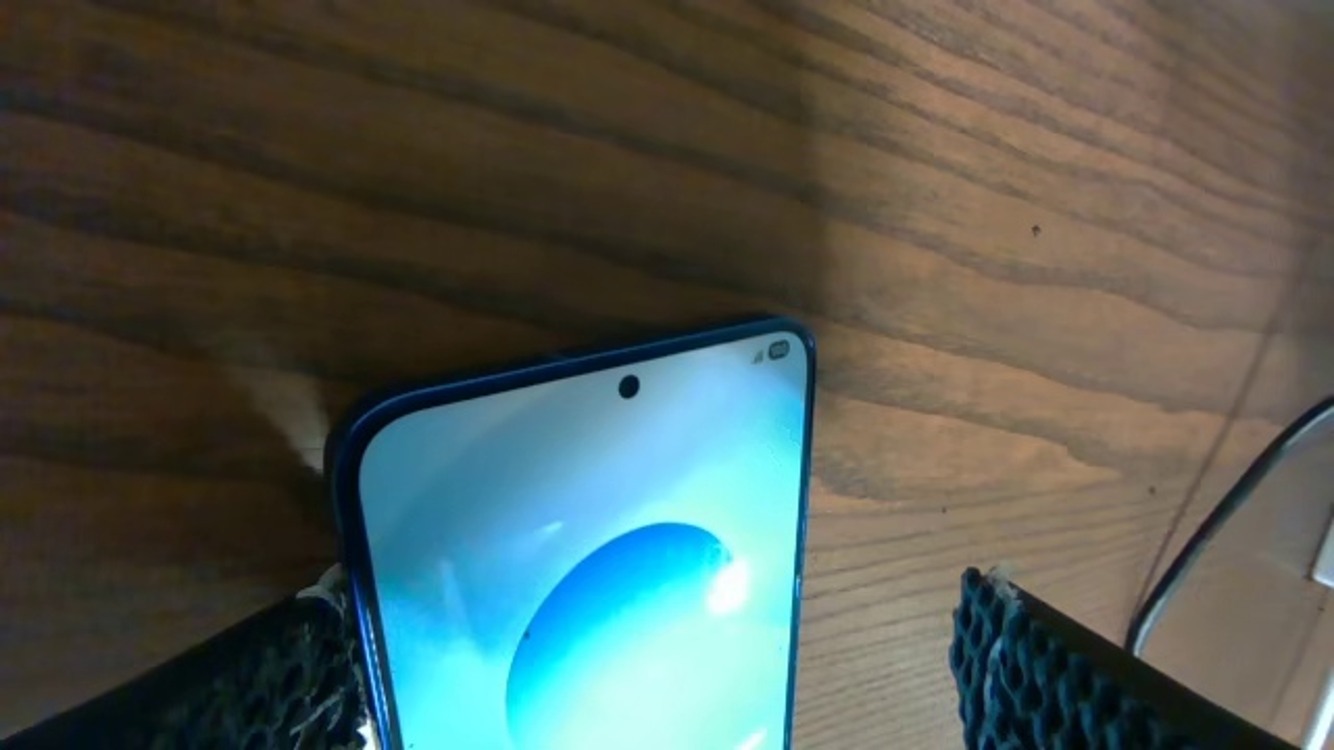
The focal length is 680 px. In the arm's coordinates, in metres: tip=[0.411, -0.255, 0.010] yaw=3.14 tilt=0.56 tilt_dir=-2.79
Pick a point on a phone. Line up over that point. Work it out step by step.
Phone: pixel (567, 490)
Going straight down, the gripper lands at: (623, 570)
Gap right in the picture ≈ -0.008 m
Gap up in the picture ≈ 0.016 m
Picture right, in the arm's axes = (cos(yaw), sin(yaw)) = (cos(3.14), sin(3.14)) = (-1.000, 0.002)
Picture up, in the arm's axes = (-sin(yaw), cos(yaw)) = (-0.002, -1.000)
Move = gap right · picture right + gap up · picture up = -0.008 · (-1.000, 0.002) + 0.016 · (-0.002, -1.000) = (0.008, -0.016) m
Target = tip + move = (0.411, -0.255) + (0.008, -0.016) = (0.419, -0.271) m
Distance to move = √(0.008² + (-0.016)²) = 0.018 m
Already lined up (within 0.02 m)? 0.018 < 0.02, so yes
